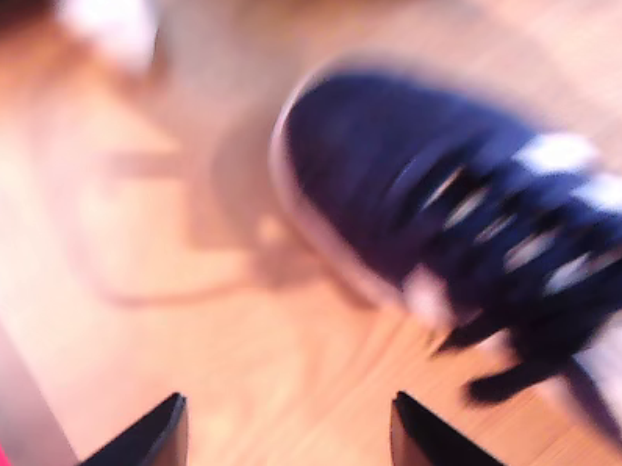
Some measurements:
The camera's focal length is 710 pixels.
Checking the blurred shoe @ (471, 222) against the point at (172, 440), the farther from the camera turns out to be the blurred shoe @ (471, 222).
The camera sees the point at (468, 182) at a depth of 26.8 cm.
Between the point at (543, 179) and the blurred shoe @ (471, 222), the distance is 3.2 cm.
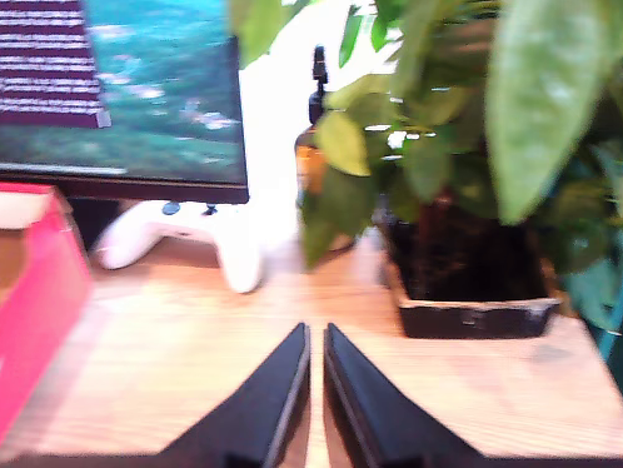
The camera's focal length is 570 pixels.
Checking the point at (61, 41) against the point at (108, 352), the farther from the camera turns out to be the point at (108, 352).
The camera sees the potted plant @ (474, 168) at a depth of 39.3 cm.
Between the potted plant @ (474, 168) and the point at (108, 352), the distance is 31.7 cm.
